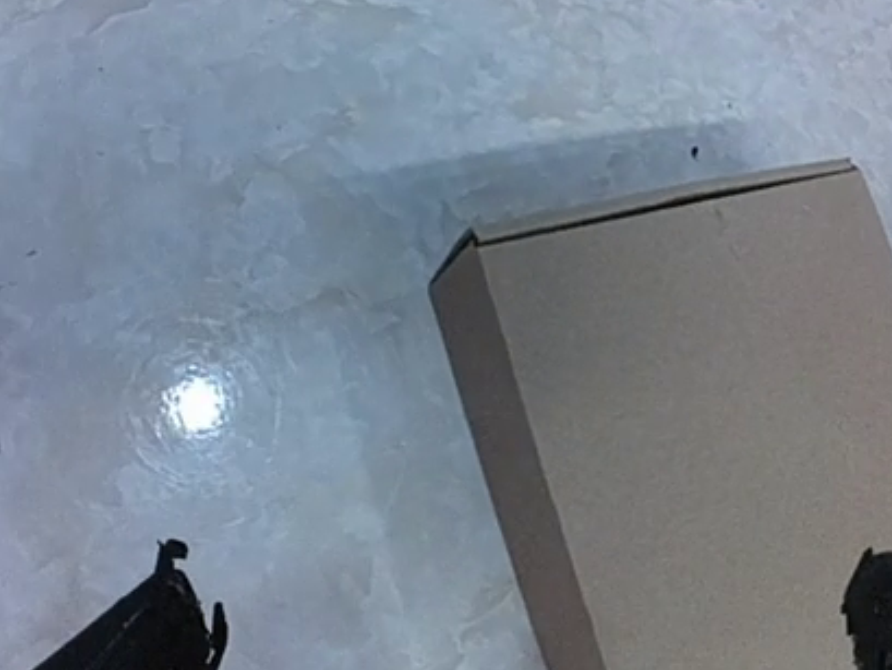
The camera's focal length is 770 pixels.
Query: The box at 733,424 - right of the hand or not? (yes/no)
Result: Yes
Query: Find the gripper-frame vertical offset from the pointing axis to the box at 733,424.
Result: Down by 8.4 cm
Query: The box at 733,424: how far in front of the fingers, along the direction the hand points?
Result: 13.5 cm
